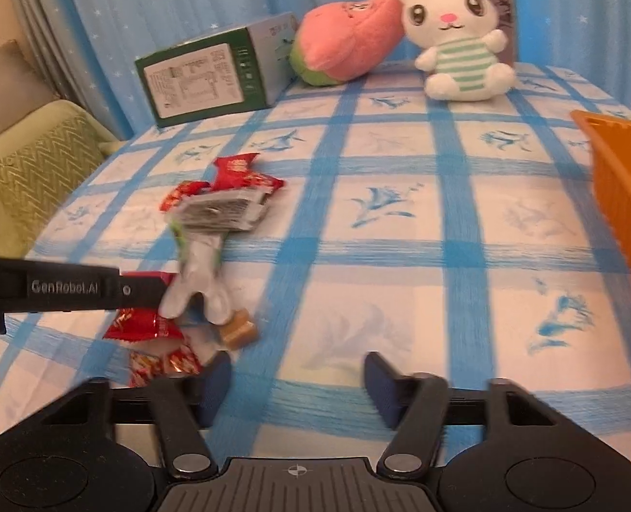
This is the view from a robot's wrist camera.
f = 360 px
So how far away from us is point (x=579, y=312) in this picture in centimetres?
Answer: 17.6 centimetres.
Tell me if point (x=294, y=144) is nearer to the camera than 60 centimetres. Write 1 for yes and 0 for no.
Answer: 1
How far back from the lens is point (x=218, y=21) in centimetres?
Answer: 76.8 centimetres.
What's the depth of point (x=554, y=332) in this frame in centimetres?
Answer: 17.2 centimetres.
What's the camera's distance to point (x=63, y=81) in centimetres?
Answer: 108.0 centimetres.
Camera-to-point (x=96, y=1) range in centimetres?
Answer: 83.2 centimetres.
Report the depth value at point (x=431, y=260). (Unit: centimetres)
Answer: 23.0 centimetres.
